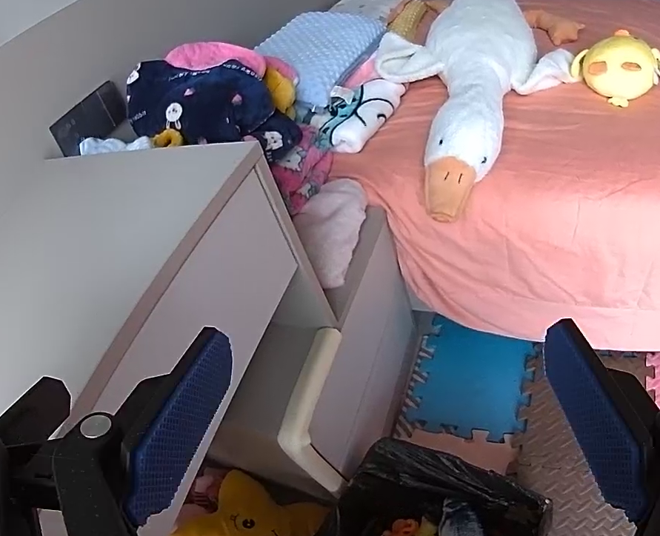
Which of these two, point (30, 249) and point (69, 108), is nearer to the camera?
point (30, 249)

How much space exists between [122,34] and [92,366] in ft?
2.51

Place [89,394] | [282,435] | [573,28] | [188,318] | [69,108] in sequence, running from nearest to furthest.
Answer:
[89,394] < [188,318] < [282,435] < [69,108] < [573,28]

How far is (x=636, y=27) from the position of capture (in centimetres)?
102.5

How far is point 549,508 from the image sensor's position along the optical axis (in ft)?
1.85

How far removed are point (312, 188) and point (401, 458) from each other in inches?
19.59

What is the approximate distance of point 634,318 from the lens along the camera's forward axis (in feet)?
2.57

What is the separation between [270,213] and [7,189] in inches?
19.86

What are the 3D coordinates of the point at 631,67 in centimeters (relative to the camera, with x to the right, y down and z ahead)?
(63.6, -41.5, 74.1)

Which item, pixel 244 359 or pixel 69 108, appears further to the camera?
pixel 69 108

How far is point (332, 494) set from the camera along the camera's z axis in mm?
757

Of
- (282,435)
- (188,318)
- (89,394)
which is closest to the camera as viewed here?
(89,394)

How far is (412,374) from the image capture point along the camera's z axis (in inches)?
41.55

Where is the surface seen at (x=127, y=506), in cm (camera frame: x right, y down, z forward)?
(-4.0, 4.7, 7.3)

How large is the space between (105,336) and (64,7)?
2.265ft

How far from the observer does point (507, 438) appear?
87.6cm

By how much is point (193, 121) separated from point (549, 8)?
4.197ft

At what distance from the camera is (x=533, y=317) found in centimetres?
88.5

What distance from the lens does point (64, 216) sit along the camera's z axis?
0.48m

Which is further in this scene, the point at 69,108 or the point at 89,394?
the point at 69,108

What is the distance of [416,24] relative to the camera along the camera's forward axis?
133.7 cm

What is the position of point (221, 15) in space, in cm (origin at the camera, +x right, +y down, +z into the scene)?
(-30.3, -64.7, 103.7)

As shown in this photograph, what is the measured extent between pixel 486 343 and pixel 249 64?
81.6 cm
